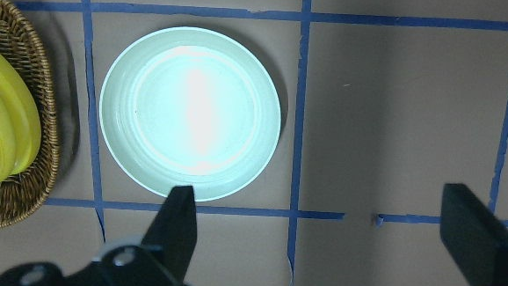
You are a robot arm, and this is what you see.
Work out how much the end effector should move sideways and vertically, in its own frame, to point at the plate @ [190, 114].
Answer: left 5.1 inches and down 1.8 inches
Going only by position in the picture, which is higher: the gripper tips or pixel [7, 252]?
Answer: the gripper tips
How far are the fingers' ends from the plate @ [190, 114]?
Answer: 13.0 inches
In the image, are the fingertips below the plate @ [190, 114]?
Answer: yes
